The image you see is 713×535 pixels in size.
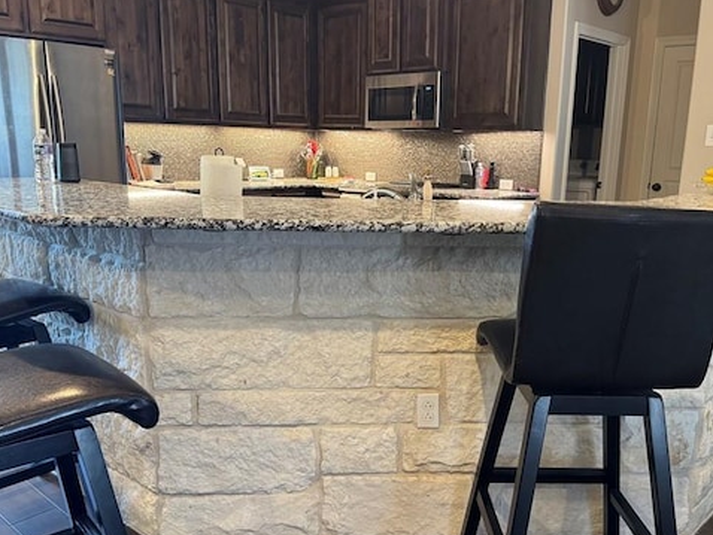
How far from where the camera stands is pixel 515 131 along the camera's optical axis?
14.9 feet

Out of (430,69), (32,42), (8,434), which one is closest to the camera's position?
(8,434)

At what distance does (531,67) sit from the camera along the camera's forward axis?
170 inches

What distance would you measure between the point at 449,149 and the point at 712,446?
11.1 ft

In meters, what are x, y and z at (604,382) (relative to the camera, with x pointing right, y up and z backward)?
(0.55, -0.26, -1.44)

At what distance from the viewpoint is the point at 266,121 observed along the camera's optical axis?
5.28m

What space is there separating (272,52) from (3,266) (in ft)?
10.5

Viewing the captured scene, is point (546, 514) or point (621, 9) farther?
point (621, 9)

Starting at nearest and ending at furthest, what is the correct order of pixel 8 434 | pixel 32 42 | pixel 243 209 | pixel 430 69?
1. pixel 8 434
2. pixel 243 209
3. pixel 32 42
4. pixel 430 69

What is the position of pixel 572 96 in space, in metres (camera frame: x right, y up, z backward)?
(1.45, 1.15, -4.44)

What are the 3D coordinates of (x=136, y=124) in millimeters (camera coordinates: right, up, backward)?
(-1577, 1026, -4845)

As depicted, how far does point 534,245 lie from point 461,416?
0.81 m

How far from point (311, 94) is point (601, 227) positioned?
4528mm

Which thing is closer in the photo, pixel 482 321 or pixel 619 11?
pixel 482 321

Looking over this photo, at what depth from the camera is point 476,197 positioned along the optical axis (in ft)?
14.5

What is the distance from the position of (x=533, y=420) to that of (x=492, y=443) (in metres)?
0.36

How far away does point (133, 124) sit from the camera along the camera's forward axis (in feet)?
15.9

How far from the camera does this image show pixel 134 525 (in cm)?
206

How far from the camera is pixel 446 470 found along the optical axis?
1.99 meters

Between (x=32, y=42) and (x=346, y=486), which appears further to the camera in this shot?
(x=32, y=42)

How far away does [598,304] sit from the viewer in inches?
53.9

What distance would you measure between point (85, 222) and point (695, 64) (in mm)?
3715

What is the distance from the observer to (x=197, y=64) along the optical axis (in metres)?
4.83
